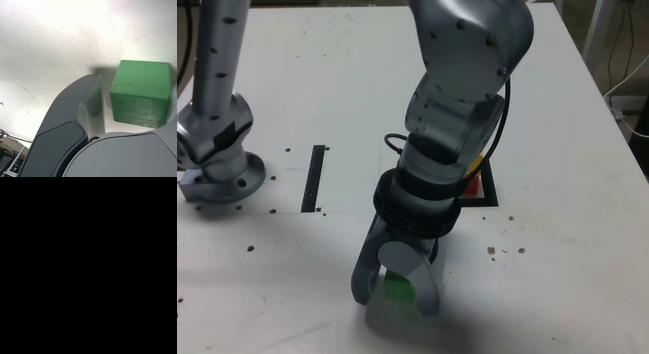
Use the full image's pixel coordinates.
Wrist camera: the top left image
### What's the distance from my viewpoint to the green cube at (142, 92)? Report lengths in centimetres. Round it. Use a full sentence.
The distance from the camera to the green cube at (142, 92) is 9cm.

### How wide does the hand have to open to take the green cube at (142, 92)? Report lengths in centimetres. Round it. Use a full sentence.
The green cube at (142, 92) is approximately 4cm in width.

